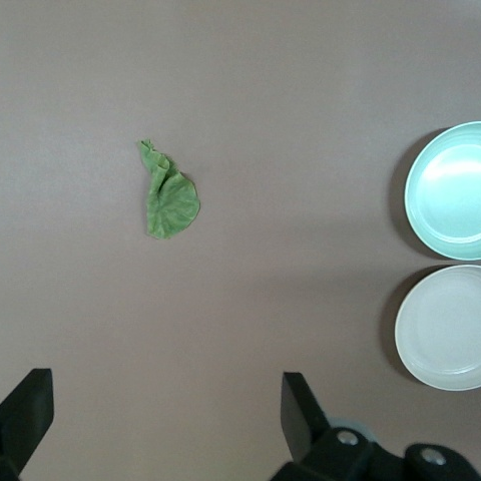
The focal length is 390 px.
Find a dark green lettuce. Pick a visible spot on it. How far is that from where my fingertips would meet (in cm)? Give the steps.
Where the fingertips would meet: at (168, 391), depth ≈ 16.4 cm
Dark green lettuce: at (166, 196), depth ≈ 57.9 cm
Ahead = object depth − fingertip depth = 57.9 − 16.4 = 41.5 cm
Right of the fingertips ≈ -2.8 cm
Down from the fingertips ≈ -13.3 cm
Straight-line distance = √(ahead² + right² + down²) = √(41.5² + (-2.8)² + (-13.3)²) = 43.7 cm
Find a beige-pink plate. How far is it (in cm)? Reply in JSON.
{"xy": [456, 327], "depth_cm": 60.1}
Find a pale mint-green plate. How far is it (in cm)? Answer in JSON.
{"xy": [460, 186], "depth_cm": 57.4}
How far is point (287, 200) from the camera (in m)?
0.588
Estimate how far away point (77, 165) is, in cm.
58.7
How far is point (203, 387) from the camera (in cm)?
62.8
